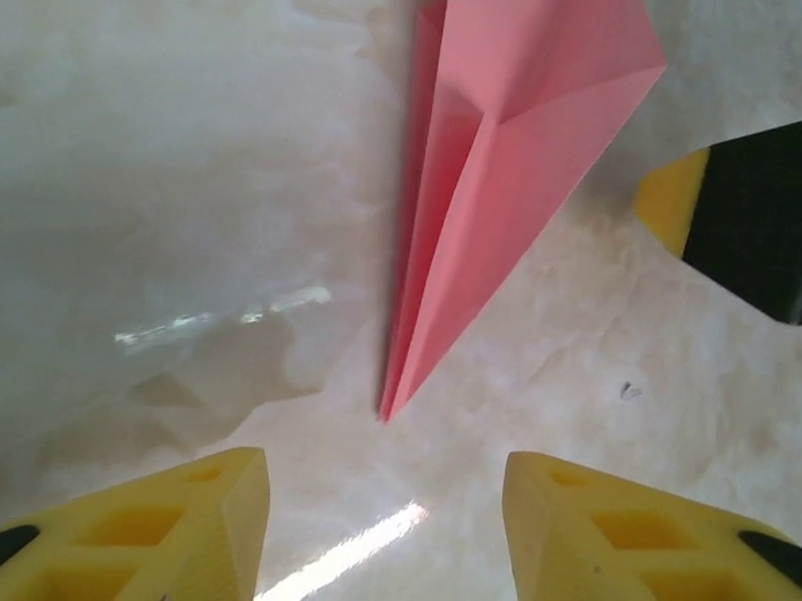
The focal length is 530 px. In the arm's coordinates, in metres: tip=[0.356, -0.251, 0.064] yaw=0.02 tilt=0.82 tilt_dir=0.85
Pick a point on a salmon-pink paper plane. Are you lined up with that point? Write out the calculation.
Salmon-pink paper plane: at (540, 57)
Where the gripper would land if lowered vertically: (273, 435)
Error right in the picture ≈ 0.098 m
Error up in the picture ≈ 0.128 m
Picture right, in the arm's axes = (cos(yaw), sin(yaw)) = (cos(0.02), sin(0.02)) = (1.000, 0.020)
Picture up, in the arm's axes = (-sin(yaw), cos(yaw)) = (-0.020, 1.000)
Move = error right · picture right + error up · picture up = 0.098 · (1.000, 0.020) + 0.128 · (-0.020, 1.000) = (0.095, 0.130) m
New position = tip + move = (0.356, -0.251) + (0.095, 0.130) = (0.451, -0.121) m
Distance to move = √(0.095² + 0.130²) = 0.161 m
Lined up (within 0.02 m)? 0.161 ≥ 0.02, so no
